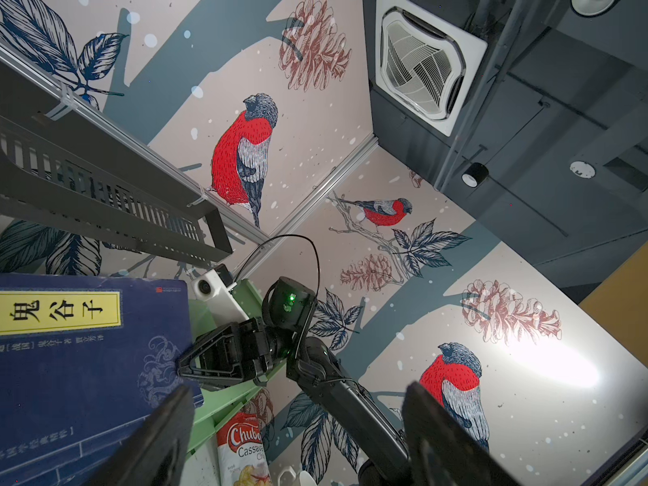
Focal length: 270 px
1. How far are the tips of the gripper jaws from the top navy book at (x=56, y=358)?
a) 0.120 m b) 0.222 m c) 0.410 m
b)
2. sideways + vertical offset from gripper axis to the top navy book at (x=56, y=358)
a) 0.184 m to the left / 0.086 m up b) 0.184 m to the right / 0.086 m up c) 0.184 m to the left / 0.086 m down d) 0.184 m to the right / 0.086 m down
c)
